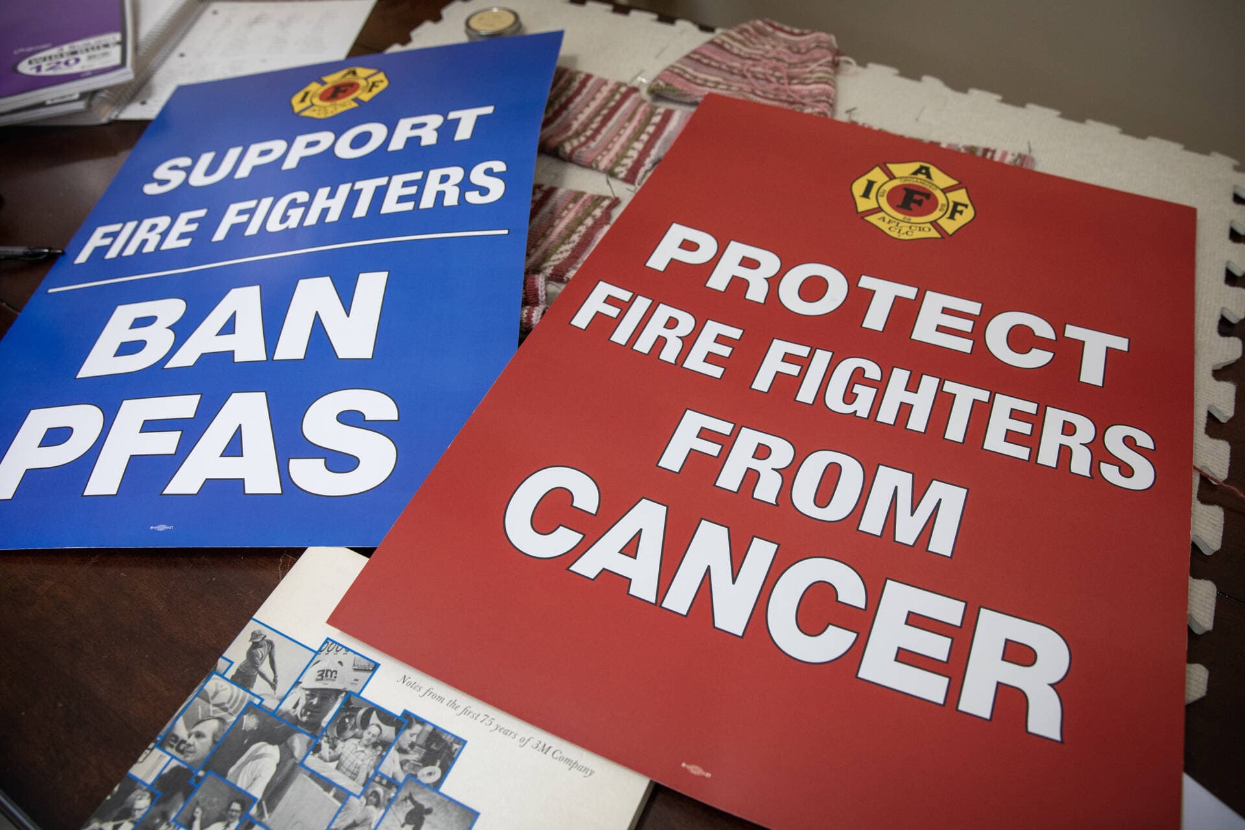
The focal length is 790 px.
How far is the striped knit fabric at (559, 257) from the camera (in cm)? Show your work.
Endpoints: (541, 184), (522, 339)
Actual size ≈ 15.4 cm
Apparent size = √((541 - 522)² + (339 - 184)²) = 156 px
Distance from the camera = focal length · actual size / apparent size = 790 · 15.4 / 156 = 78.0 cm
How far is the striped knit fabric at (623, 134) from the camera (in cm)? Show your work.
Endpoints: (549, 94), (674, 140)
Actual size ≈ 14.7 cm
Apparent size = √((674 - 549)² + (140 - 94)²) = 133 px
Distance from the camera = focal length · actual size / apparent size = 790 · 14.7 / 133 = 87.3 cm
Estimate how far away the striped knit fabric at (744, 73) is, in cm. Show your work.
Endpoints: (648, 86), (835, 103)
Actual size ≈ 21.7 cm
Apparent size = √((835 - 648)² + (103 - 86)²) = 188 px
Distance from the camera = focal length · actual size / apparent size = 790 · 21.7 / 188 = 91.2 cm
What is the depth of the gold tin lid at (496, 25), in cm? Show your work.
Endpoints: (464, 27), (520, 19)
Actual size ≈ 7.0 cm
Apparent size = √((520 - 464)² + (27 - 19)²) = 57 px
Distance from the camera = focal length · actual size / apparent size = 790 · 7.0 / 57 = 97.0 cm
